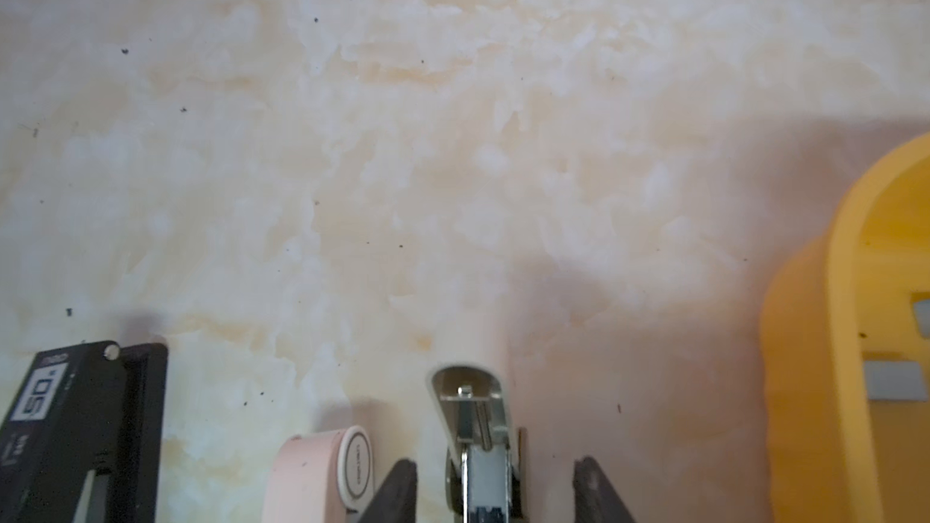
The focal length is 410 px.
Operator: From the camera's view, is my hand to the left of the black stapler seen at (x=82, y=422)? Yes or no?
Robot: No.
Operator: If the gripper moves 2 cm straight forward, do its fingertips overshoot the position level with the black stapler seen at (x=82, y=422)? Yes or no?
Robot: No.
